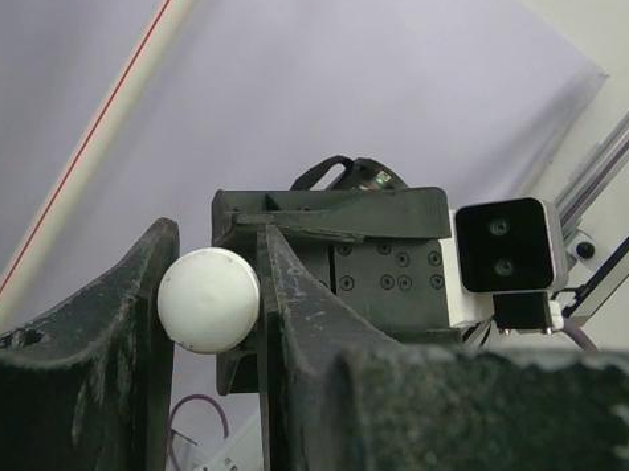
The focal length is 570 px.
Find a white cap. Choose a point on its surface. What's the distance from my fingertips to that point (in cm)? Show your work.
Where the fingertips would meet: pixel (221, 232), depth ≈ 14.9 cm
White cap: pixel (209, 297), depth ≈ 10.2 cm
Ahead = object depth − fingertip depth = 10.2 − 14.9 = -4.7 cm
Right of the fingertips ≈ 0.0 cm
Down from the fingertips ≈ 0.6 cm
Distance = √(ahead² + right² + down²) = √((-4.7)² + 0.0² + 0.6²) = 4.7 cm
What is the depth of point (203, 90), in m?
0.840
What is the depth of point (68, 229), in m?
0.865
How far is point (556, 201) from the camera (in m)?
0.818
